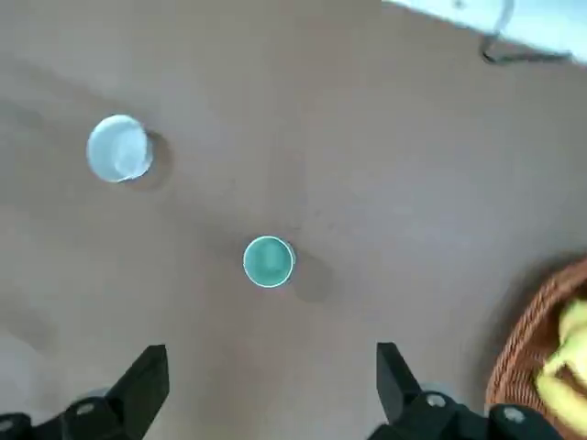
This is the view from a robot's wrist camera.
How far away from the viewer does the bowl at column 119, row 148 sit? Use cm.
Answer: Its depth is about 66.9 cm.
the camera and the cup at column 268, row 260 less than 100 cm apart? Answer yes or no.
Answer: Yes.
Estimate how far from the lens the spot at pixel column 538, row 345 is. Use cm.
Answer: It's 51.1 cm away.
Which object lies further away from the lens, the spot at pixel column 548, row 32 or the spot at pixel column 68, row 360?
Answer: Looks like the spot at pixel column 68, row 360.
